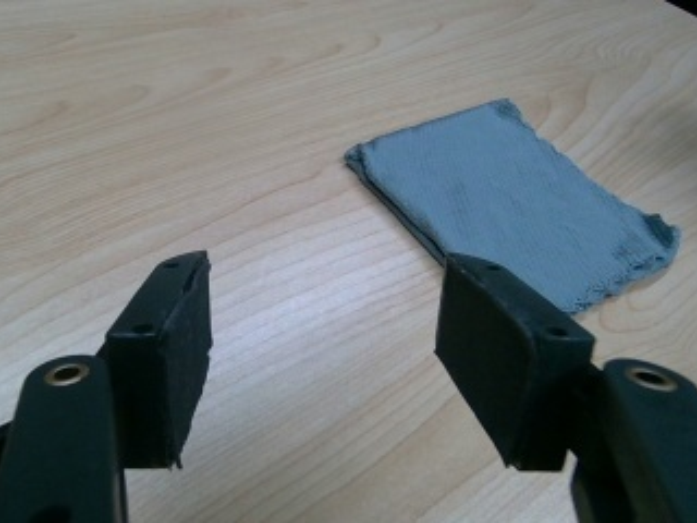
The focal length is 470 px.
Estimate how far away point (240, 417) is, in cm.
15.4
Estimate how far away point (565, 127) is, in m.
0.289
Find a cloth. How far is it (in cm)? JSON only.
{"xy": [488, 195], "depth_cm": 23.7}
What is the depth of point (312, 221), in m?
0.211
